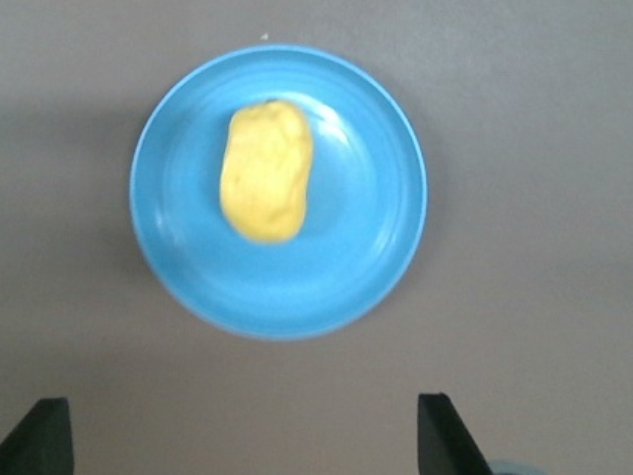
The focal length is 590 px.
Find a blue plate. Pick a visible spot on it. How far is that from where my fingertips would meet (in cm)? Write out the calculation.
Where the fingertips would meet: pixel (244, 407), depth ≈ 16.4 cm
Blue plate: pixel (308, 285), depth ≈ 41.6 cm
Ahead = object depth − fingertip depth = 41.6 − 16.4 = 25.2 cm
Right of the fingertips ≈ 2.8 cm
Down from the fingertips ≈ 0.6 cm
Straight-line distance = √(ahead² + right² + down²) = √(25.2² + 2.8² + 0.6²) = 25.4 cm
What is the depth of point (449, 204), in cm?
40.8
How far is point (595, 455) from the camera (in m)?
0.432
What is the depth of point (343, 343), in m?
0.429
